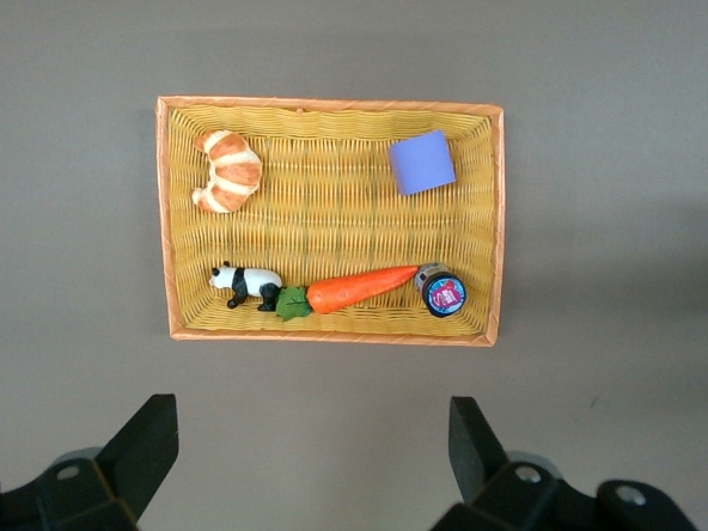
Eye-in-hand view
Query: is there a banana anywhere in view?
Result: no, there's no banana in view.
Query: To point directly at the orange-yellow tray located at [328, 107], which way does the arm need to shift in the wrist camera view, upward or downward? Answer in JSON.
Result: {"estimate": "up"}
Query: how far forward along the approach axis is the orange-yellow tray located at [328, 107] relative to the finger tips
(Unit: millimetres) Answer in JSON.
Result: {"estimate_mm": 377}
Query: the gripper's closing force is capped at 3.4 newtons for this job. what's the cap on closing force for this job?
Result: 3.4 newtons
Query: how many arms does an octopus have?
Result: an octopus has eight arms.
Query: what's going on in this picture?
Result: a yellow woven basket on a grey surface holds a toy croissant, a purple-blue block, a toy panda, a carrot and a small round container, with two black gripper fingers at the bottom edge.
